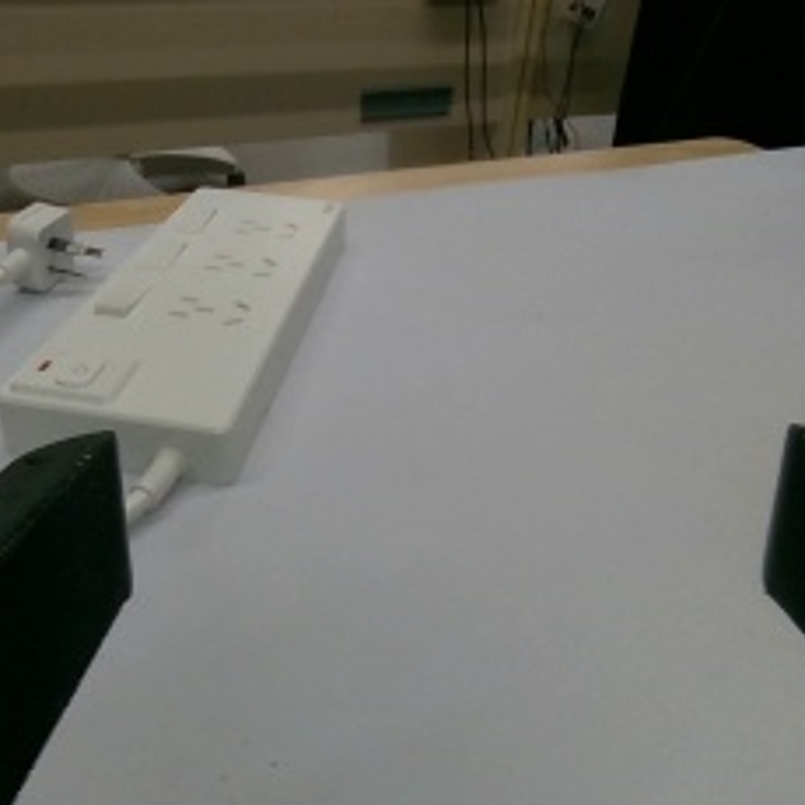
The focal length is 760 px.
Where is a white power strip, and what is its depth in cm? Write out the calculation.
Position in the image: (180, 334)
Edge pixels: (97, 293), (282, 377)
Span in the image = √((282 - 97)² + (377 - 293)²) = 203 px
Physical span ≈ 8.9 cm
Distance = focal length × physical span / span in the image = 760 × 8.9 / 203 = 33.3 cm
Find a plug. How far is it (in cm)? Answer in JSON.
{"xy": [43, 246], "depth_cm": 36.2}
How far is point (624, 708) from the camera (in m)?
0.21
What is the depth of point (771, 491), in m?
0.28
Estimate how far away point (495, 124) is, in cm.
172.4
